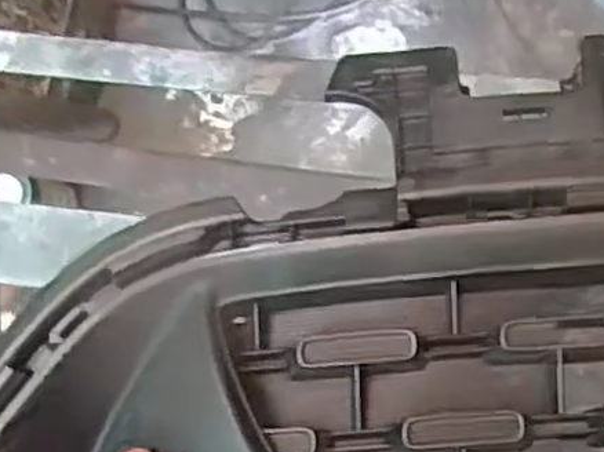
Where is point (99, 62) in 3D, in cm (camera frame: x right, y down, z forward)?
(-11.9, -9.8, 58.0)

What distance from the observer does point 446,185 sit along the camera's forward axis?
345 millimetres

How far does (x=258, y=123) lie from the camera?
135.8cm

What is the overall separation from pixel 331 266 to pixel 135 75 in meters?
0.264

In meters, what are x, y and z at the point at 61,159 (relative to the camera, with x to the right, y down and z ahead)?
(-0.247, -0.067, 1.005)

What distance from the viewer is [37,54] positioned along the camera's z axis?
591 mm

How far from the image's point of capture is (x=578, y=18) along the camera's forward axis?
4.084ft

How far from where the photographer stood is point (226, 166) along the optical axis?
93.7cm

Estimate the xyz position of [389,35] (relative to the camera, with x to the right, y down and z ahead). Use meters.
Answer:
(0.134, -0.279, 1.311)

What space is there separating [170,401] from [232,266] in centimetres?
6.0

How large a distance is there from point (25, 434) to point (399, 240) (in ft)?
0.534

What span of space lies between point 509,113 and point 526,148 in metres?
0.016

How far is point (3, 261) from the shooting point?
1.945ft

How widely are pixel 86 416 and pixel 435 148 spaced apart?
6.99 inches

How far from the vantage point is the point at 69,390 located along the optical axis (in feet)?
1.186

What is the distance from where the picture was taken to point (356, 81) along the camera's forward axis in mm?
373

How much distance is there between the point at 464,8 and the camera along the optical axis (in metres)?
1.282
